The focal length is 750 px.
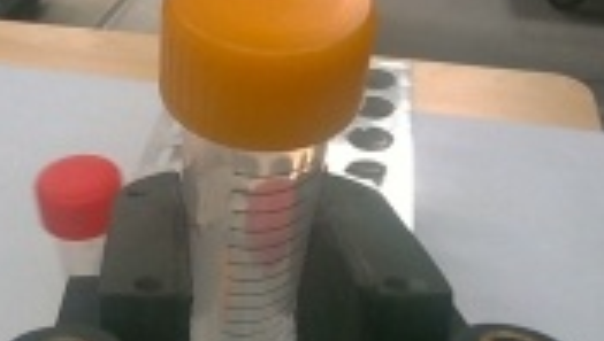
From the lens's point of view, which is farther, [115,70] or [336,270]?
[115,70]

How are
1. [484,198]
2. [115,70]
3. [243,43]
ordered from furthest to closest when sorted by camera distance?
[115,70]
[484,198]
[243,43]

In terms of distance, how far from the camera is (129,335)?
0.07m

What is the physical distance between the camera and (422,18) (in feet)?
7.04

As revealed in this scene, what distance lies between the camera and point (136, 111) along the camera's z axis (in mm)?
444

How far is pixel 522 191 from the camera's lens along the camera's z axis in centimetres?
40.9

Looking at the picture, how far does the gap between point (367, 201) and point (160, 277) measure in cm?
3.1

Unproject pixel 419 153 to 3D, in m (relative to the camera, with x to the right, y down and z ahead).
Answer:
(0.063, -0.008, 0.431)

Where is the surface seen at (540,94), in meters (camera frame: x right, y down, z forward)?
(0.152, -0.048, 0.523)

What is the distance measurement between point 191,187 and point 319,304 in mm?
22

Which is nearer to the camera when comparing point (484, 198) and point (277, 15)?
point (277, 15)

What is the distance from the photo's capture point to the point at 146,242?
8.3cm

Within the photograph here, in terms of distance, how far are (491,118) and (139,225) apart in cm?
39.9

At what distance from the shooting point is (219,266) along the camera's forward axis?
0.09 meters

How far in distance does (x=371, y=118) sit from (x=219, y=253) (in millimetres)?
235

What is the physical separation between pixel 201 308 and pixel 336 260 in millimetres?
19

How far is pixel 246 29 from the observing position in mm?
61

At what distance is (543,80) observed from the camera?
1.764 feet

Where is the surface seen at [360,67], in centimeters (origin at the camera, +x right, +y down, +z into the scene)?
(0.5, -0.9, 6.6)

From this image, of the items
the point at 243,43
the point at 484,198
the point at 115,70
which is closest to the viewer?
the point at 243,43

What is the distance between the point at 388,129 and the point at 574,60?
71.39 inches

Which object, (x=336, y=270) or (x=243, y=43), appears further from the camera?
(x=336, y=270)

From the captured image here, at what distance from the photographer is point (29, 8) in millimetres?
2050
